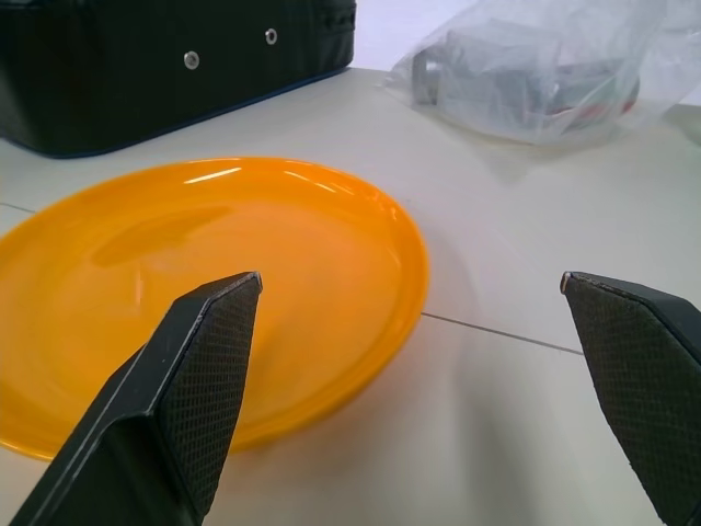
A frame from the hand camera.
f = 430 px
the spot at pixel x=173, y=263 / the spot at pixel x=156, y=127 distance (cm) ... 21.3
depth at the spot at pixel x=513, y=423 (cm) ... 15.0
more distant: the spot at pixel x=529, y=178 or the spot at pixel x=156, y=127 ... spot at pixel x=156, y=127
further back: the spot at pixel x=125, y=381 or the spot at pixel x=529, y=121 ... spot at pixel x=529, y=121
